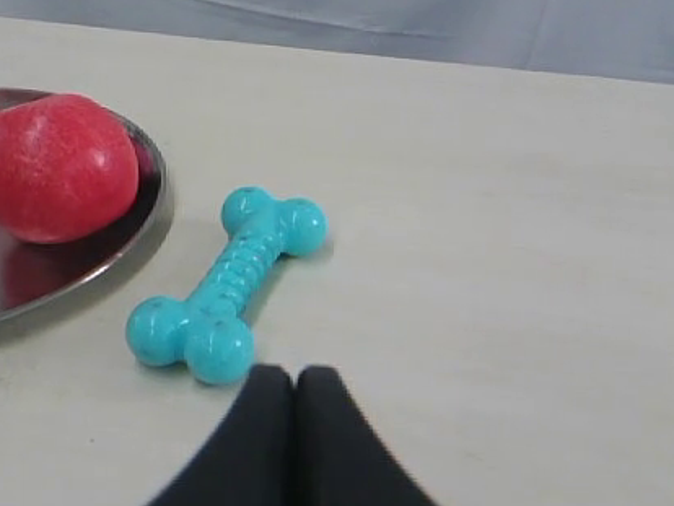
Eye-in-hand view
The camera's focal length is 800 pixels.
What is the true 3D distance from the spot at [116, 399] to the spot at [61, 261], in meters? ~0.099 m.
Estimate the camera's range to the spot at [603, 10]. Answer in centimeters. ~100.3 cm.
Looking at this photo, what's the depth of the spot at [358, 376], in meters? ~0.379 m.
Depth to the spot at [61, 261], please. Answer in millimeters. ~415 mm.
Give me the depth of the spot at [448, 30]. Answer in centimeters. ~104.4 cm.
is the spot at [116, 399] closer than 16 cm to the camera No.
